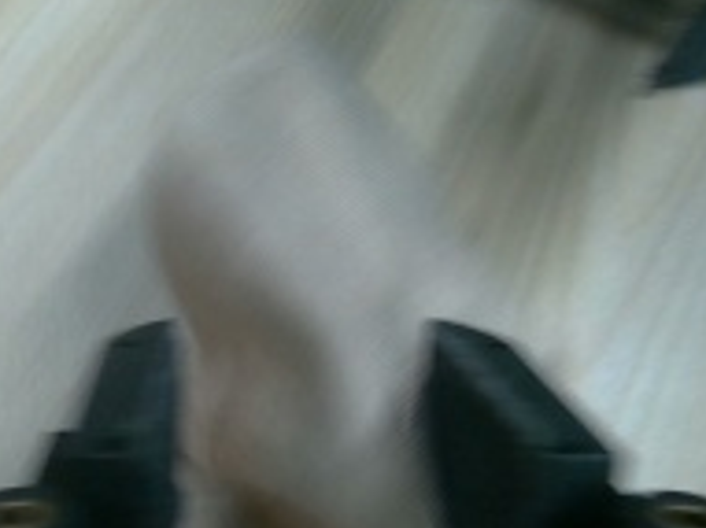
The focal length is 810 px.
Q1. need distance the cloth near <290, 448> to the surface at <46, 5>
a: 23.6 centimetres b: 12.8 centimetres c: 3.8 centimetres d: 7.0 centimetres
A1. b

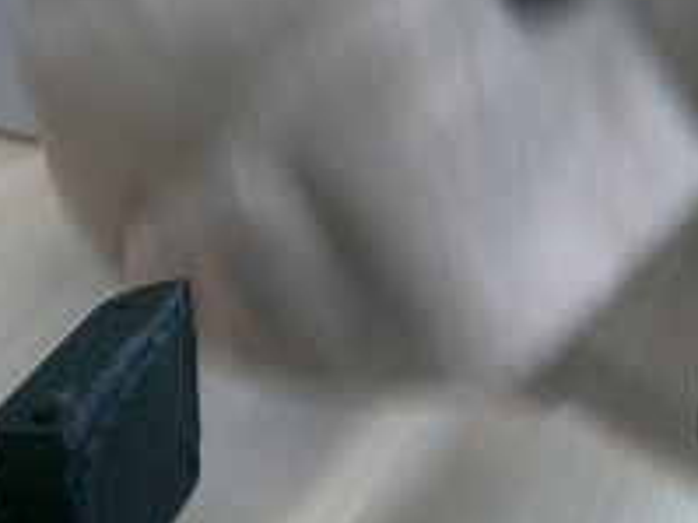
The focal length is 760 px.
Q2. need distance the surface at <170, 152> to the sock near <359, 145>
a: 11.0 centimetres b: 2.8 centimetres c: 5.5 centimetres
A2. b

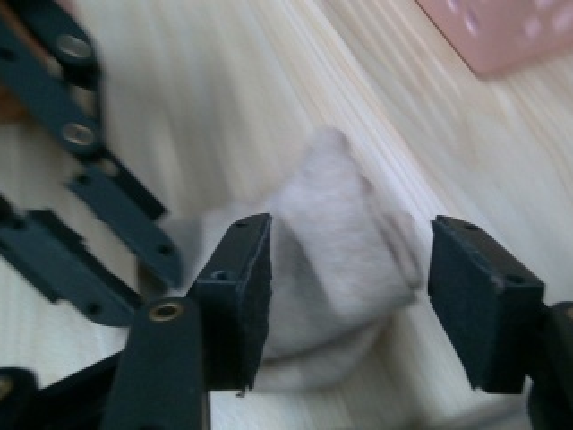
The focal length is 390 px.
Q3. need distance the surface at <307, 65> to the surface at <179, 307>
a: 22.1 centimetres b: 9.9 centimetres c: 14.8 centimetres
A3. c

